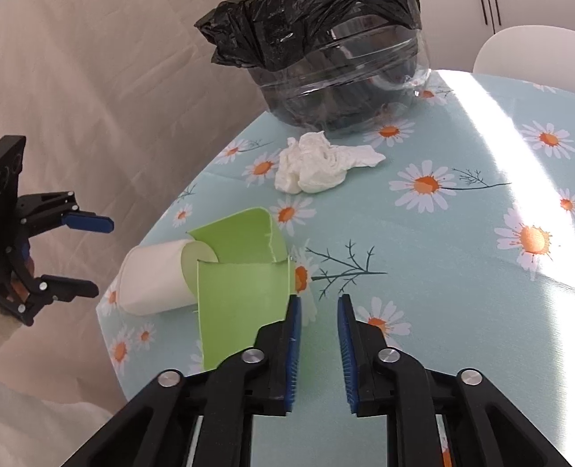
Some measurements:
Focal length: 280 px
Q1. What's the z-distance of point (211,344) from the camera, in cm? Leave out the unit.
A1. 16.8

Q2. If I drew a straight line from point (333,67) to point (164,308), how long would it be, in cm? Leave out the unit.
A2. 26.8

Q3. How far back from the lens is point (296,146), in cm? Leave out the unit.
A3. 28.5

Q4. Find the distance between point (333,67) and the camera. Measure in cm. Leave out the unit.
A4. 22.3

